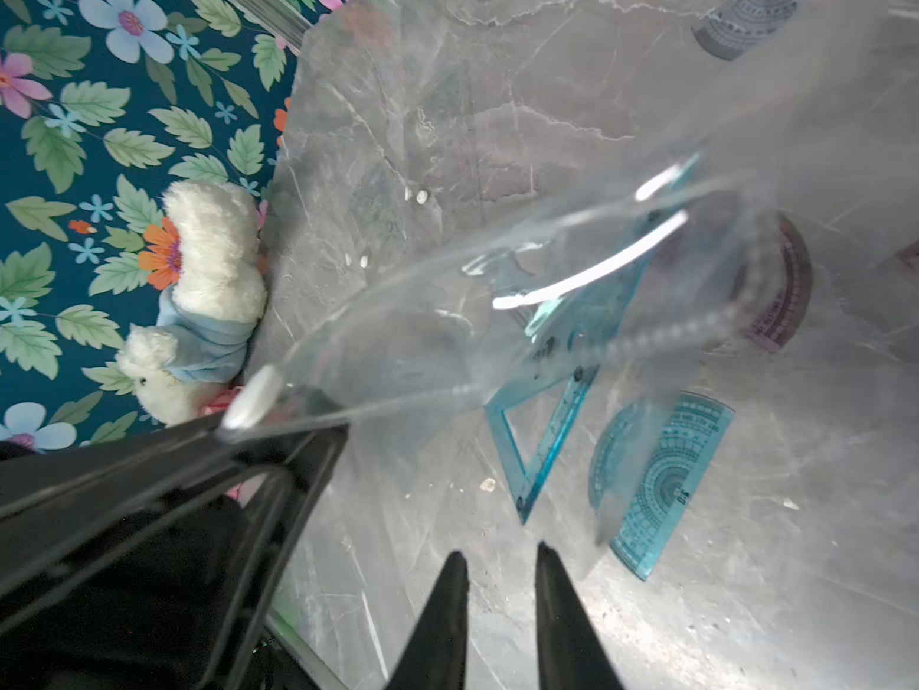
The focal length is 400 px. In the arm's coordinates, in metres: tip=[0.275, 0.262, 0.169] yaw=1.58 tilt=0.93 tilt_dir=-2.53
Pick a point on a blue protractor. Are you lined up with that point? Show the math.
Blue protractor: pixel (663, 484)
Going straight down, the gripper lands at: (666, 510)
Offset right in the image ≈ -0.001 m
Offset up in the image ≈ 0.013 m
Image right, in the arm's axes = (cos(yaw), sin(yaw)) = (cos(1.58), sin(1.58)) = (-0.009, 1.000)
Image up, in the arm's axes = (-sin(yaw), cos(yaw)) = (-1.000, -0.009)
Move = offset right × image right + offset up × image up = -0.001 × (-0.009, 1.000) + 0.013 × (-1.000, -0.009) = (-0.013, -0.001) m
New position = tip + move = (0.275, 0.262) + (-0.013, -0.001) = (0.262, 0.261) m
Distance to move = √((-0.013)² + (-0.001)²) = 0.013 m
Lined up (within 0.02 m)? 0.013 < 0.02, so yes
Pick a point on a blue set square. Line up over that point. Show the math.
Blue set square: pixel (563, 430)
Going straight down, the gripper lands at: (666, 510)
Offset right in the image ≈ -0.056 m
Offset up in the image ≈ 0.042 m
Image right, in the arm's axes = (cos(yaw), sin(yaw)) = (cos(1.58), sin(1.58)) = (-0.009, 1.000)
Image up, in the arm's axes = (-sin(yaw), cos(yaw)) = (-1.000, -0.009)
Move = offset right × image right + offset up × image up = -0.056 × (-0.009, 1.000) + 0.042 × (-1.000, -0.009) = (-0.041, -0.056) m
New position = tip + move = (0.275, 0.262) + (-0.041, -0.056) = (0.234, 0.206) m
Distance to move = √((-0.041)² + (-0.056)²) = 0.069 m
Lined up before moving (within 0.02 m)? 0.069 ≥ 0.02, so no
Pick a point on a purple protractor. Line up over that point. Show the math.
Purple protractor: pixel (782, 295)
Going straight down, the gripper lands at: (666, 510)
Offset right in the image ≈ 0.066 m
Offset up in the image ≈ 0.100 m
Image right, in the arm's axes = (cos(yaw), sin(yaw)) = (cos(1.58), sin(1.58)) = (-0.009, 1.000)
Image up, in the arm's axes = (-sin(yaw), cos(yaw)) = (-1.000, -0.009)
Move = offset right × image right + offset up × image up = 0.066 × (-0.009, 1.000) + 0.100 × (-1.000, -0.009) = (-0.101, 0.065) m
New position = tip + move = (0.275, 0.262) + (-0.101, 0.065) = (0.174, 0.327) m
Distance to move = √((-0.101)² + 0.065²) = 0.120 m
Lined up before moving (within 0.02 m)? 0.120 ≥ 0.02, so no
